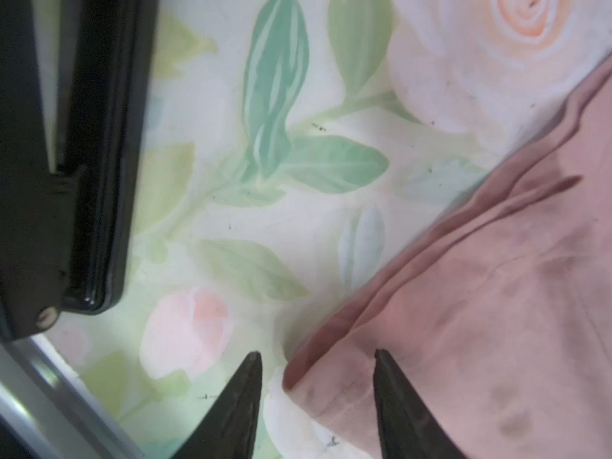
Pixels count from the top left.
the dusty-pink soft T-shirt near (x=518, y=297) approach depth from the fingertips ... 2.0 cm
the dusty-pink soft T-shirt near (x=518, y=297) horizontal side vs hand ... Right
